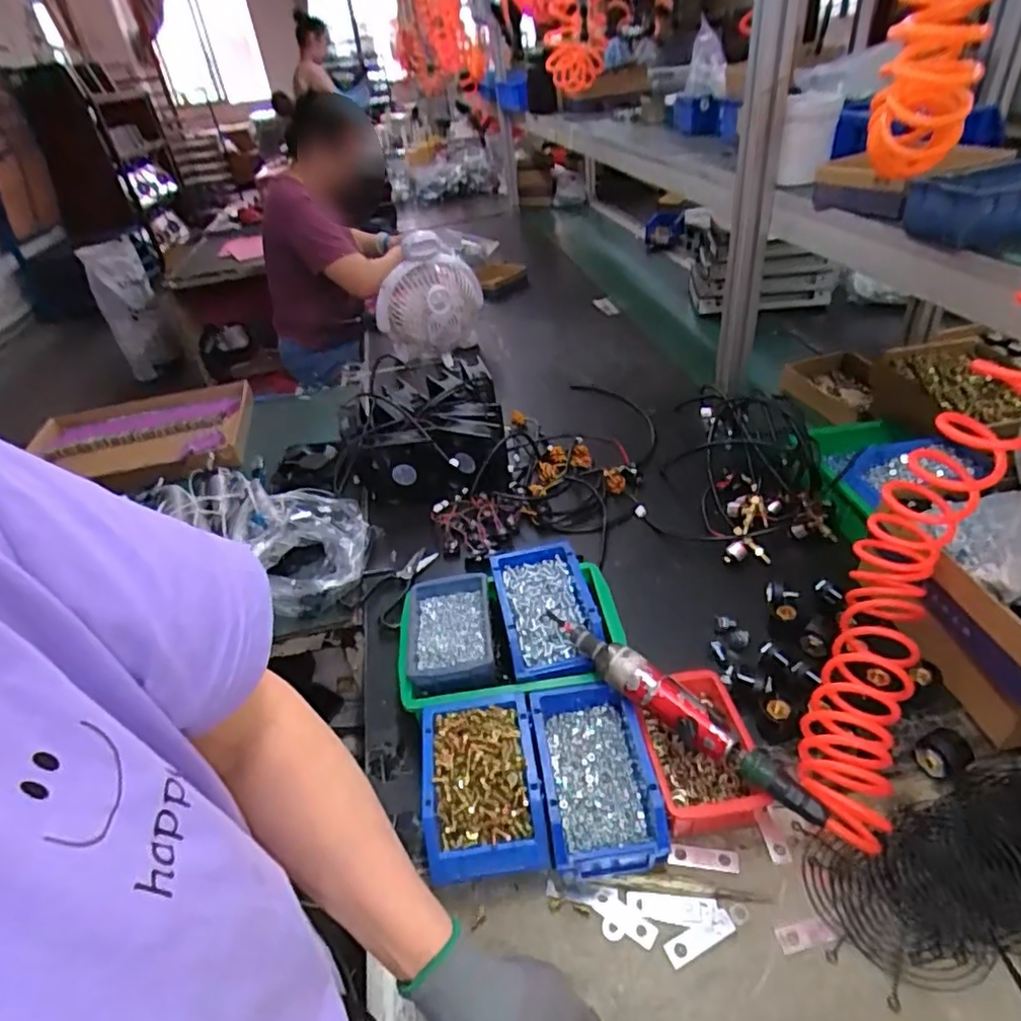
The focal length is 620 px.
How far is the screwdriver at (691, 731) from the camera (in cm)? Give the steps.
Opposite edges: (547, 611), (826, 821)
Actual size across the line of sight ≈ 33.4 cm
Size in pixels = √((826 − 547)² + (821 − 611)²) = 349 px
Distance = focal length × actual size ÷ size in pixels = 620 × 33.4 ÷ 349 = 59.3 cm
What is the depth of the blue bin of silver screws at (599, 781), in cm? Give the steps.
Opposite edges: (586, 683), (616, 874)
Actual size across the line of sight ≈ 18.4 cm
Size in pixels = √((616 − 586)² + (874 − 683)²) = 193 px
Distance = focal length × actual size ÷ size in pixels = 620 × 18.4 ÷ 193 = 59.1 cm
